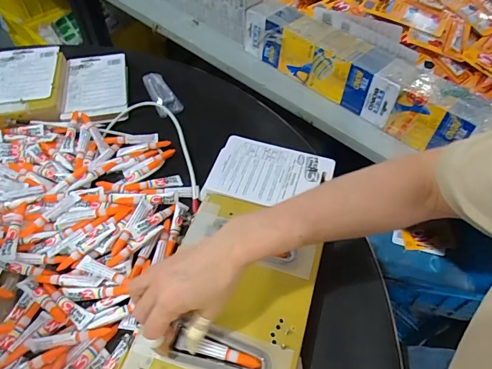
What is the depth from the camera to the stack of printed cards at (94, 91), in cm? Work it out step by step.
Edges: (96, 55), (96, 121)
Actual size across the line of sight ≈ 12.1 cm
Size in pixels = 121 - 55 = 66 px
Focal length ≈ 370 px
Distance = focal length · actual size / size in pixels = 370 · 12.1 / 66 = 67.8 cm
